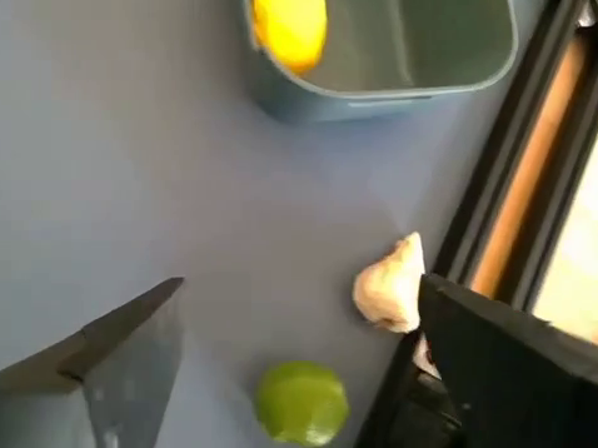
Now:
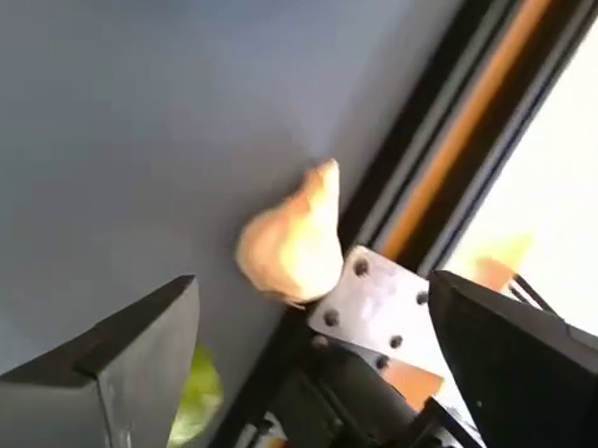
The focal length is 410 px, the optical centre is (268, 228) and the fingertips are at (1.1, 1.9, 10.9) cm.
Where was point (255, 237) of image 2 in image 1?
[364, 279]
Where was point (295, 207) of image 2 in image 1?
[392, 258]
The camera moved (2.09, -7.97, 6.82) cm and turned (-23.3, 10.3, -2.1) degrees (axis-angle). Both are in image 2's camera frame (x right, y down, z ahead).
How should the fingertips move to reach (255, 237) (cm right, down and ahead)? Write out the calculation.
Same point in image 1: (364, 279)
Lens distortion: small
Without the rotation = (364, 279) rotated by (23.3, -10.3, 2.1) degrees = (291, 111)
Shift in y = 111 − 237 = -126 px
Pixels from centre = 111 − 228 = -117 px
Depth = (focal length × move down − pixels from centre × move ahead) / shift = (410 × (-7.97) − (-117) × 6.82) / (-126) = (-3267.7 − (-797.94)) / (-126) = -2469.76 / (-126) = 19.6 cm
Right of the camera = (x − centre x) × depth / focal length = (255 − 268) × 19.6 / 410 = -0.6 cm
Down from the camera = (y − centre y) × depth / focal length = (237 − 228) × 19.6 / 410 = 0.4 cm
From the fingertips = (right, down, depth) − fingertips = (-0.6, 0.4, 19.6) − (1.1, 1.9, 10.9) = (-1.7, -1.5, 8.7) cm
Between the fingers? no
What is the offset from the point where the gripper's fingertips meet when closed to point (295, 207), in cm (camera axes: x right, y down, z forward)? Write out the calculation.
Same point in image 1: (392, 258)
Lens distortion: small
Without the rotation = (392, 258) rotated by (23.3, -10.3, 2.1) degrees = (320, 91)
Shift in y = 91 − 207 = -116 px
Pixels from centre = 91 − 228 = -137 px
Depth = (focal length × move down − pixels from centre × move ahead) / shift = (410 × (-7.97) − (-137) × 6.82) / (-116) = (-3267.7 − (-934.34)) / (-116) = -2333.36 / (-116) = 20.1 cm
Right of the camera = (x − centre x) × depth / focal length = (295 − 268) × 20.1 / 410 = 1.3 cm
Down from the camera = (y − centre y) × depth / focal length = (207 − 228) × 20.1 / 410 = -1.0 cm
From the fingertips = (right, down, depth) − fingertips = (1.3, -1.0, 20.1) − (1.1, 1.9, 10.9) = (0.2, -2.9, 9.2) cm
Between the fingers? no
